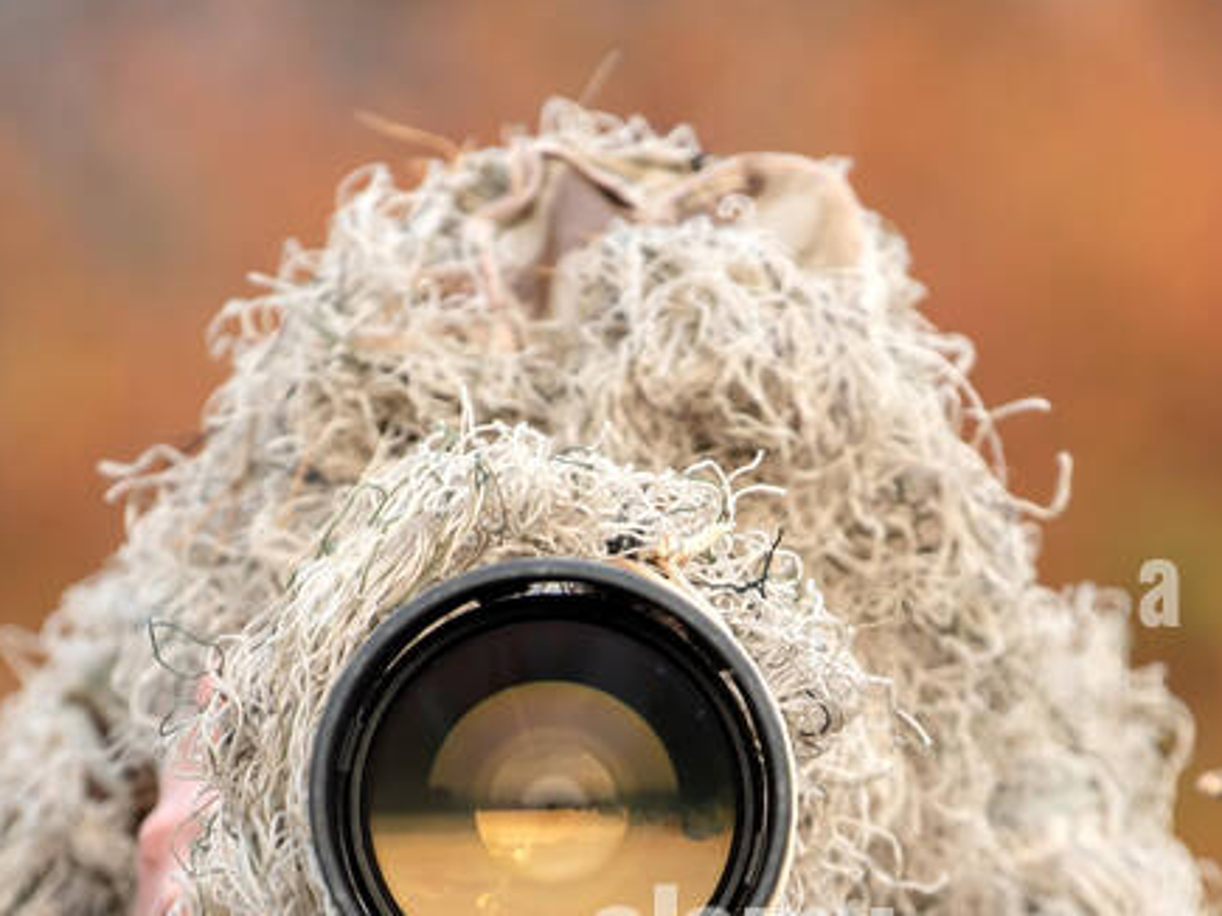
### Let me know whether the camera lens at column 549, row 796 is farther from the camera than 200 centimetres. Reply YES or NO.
NO

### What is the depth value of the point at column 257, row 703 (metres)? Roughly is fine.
approximately 1.30 metres

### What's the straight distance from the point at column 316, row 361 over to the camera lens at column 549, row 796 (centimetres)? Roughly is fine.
approximately 36 centimetres

